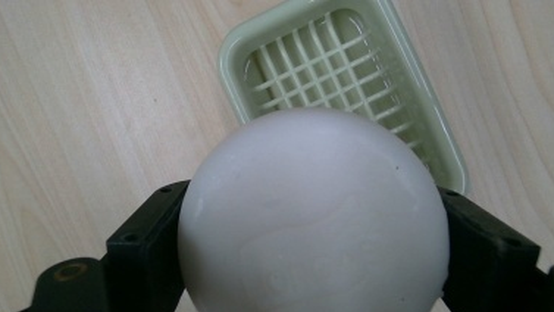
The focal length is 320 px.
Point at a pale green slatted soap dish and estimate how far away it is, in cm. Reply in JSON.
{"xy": [321, 53], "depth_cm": 16.1}
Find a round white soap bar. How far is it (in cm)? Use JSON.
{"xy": [313, 239], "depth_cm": 6.8}
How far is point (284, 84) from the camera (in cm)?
16.4
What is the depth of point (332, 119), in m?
0.072
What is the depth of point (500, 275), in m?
0.065
